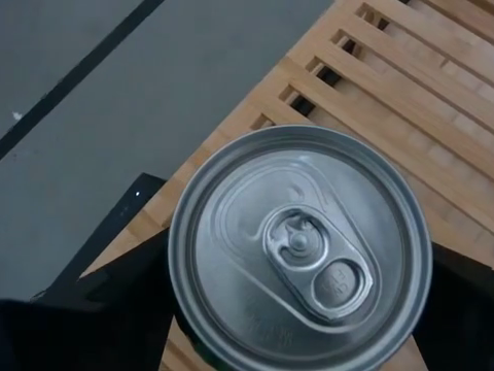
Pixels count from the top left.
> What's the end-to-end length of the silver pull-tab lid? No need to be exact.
It's 25 mm long.
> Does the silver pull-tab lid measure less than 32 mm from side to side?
Yes.
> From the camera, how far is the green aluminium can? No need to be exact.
69 mm from the camera.
